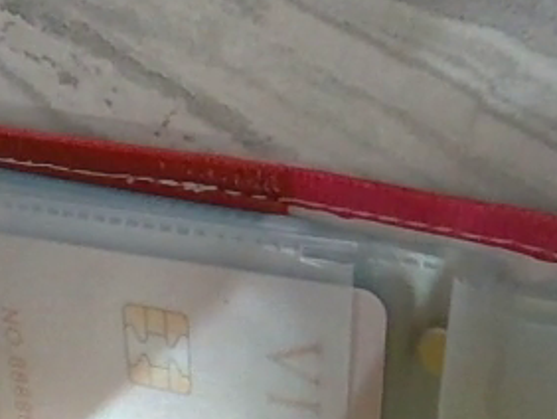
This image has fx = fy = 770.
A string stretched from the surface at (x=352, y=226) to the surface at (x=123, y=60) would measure 3.5cm.
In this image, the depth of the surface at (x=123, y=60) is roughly 9.3cm.
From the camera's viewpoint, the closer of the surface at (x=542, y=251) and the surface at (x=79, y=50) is the surface at (x=542, y=251).
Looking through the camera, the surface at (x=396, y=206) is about 8.0cm away.
